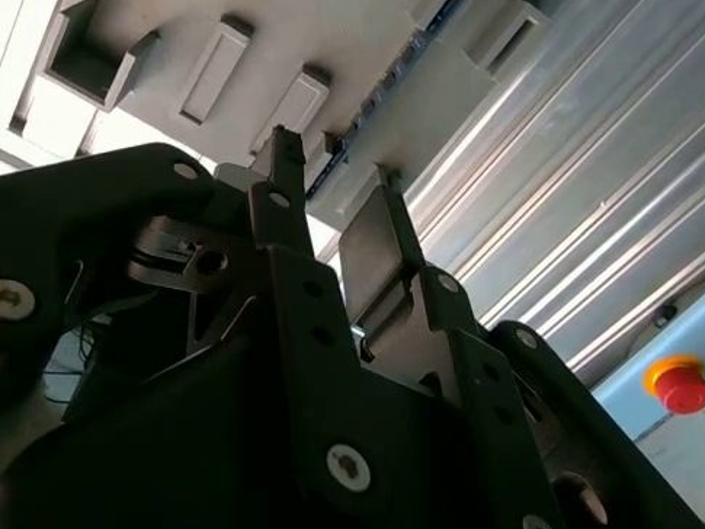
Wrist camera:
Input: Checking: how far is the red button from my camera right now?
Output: 0.342 meters
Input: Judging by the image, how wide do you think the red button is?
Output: 0.028 meters
